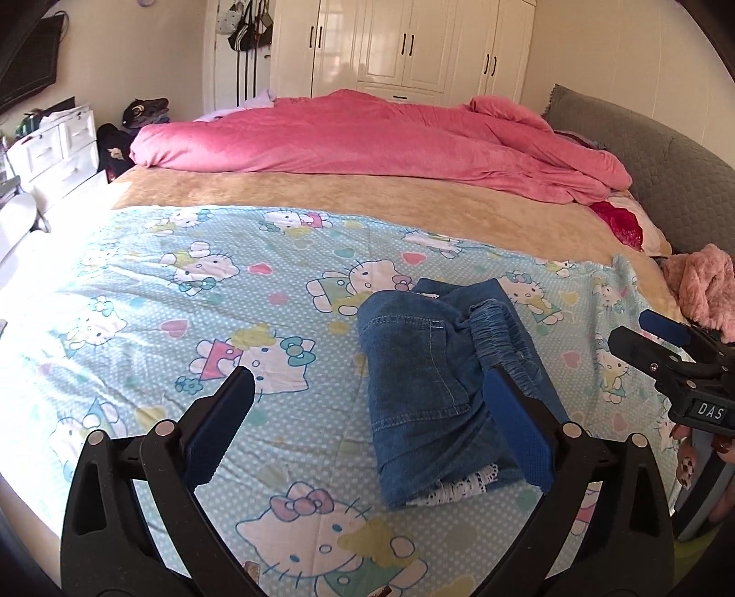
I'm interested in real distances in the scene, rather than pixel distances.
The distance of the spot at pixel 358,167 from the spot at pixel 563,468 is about 690 mm.
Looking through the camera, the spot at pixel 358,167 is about 640 mm away.
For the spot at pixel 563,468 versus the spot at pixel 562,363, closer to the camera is the spot at pixel 563,468.
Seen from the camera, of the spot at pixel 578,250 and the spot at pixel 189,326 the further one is the spot at pixel 578,250.
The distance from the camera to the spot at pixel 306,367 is 260 mm.
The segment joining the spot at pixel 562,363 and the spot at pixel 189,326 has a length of 447 mm.
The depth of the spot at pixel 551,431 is 64 mm.
